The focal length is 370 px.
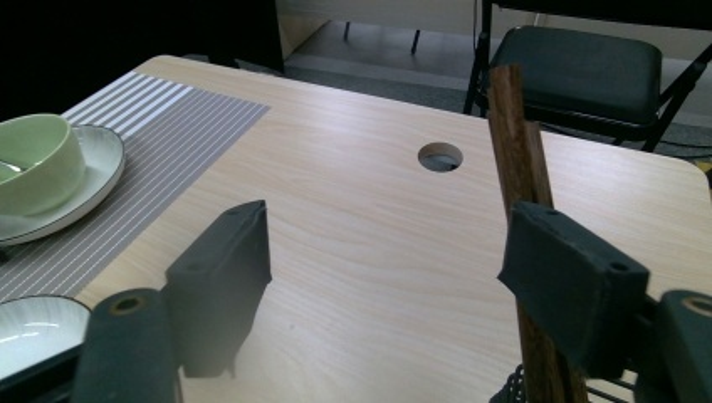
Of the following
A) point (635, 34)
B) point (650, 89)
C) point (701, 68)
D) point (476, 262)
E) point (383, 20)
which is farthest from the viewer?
point (383, 20)

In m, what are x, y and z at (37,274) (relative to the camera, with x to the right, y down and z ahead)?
(-0.308, 0.073, 0.352)

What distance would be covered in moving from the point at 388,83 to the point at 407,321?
1.583m

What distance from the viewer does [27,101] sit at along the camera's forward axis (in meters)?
1.183

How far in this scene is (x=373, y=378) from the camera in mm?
264

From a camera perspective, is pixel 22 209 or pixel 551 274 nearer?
pixel 551 274

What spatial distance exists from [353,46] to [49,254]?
1.880m

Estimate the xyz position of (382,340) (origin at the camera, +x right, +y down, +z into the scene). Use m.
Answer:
(0.021, 0.108, 0.282)

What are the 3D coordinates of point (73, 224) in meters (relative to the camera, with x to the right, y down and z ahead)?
(-0.304, 0.026, 0.390)

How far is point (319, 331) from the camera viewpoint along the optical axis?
290mm

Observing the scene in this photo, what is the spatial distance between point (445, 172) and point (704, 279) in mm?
229

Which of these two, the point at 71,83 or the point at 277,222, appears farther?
the point at 71,83

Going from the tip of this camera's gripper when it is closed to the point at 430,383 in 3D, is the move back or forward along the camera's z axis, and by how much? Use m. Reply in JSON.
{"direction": "forward", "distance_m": 0.146}

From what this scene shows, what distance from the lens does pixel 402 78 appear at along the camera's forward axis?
5.728 feet

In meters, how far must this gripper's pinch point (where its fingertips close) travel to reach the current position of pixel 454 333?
0.205

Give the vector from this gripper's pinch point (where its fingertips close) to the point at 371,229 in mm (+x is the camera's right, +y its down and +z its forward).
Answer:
(8, 22, 240)

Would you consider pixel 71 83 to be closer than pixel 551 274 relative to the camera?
No

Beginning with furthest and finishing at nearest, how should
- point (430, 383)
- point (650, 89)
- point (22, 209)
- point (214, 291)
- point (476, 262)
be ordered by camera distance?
point (650, 89)
point (22, 209)
point (476, 262)
point (430, 383)
point (214, 291)

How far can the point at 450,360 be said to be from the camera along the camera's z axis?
10.51 inches

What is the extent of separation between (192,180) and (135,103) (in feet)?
0.743

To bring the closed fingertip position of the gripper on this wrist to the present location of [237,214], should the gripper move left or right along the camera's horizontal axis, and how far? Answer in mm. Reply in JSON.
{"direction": "left", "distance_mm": 38}

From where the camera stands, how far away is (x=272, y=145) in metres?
0.449

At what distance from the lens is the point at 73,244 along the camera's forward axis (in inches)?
14.65

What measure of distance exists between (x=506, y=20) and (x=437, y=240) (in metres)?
1.303

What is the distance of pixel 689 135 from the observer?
1317 mm

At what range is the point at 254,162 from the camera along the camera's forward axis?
1.416ft

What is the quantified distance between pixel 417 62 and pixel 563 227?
1.891 metres
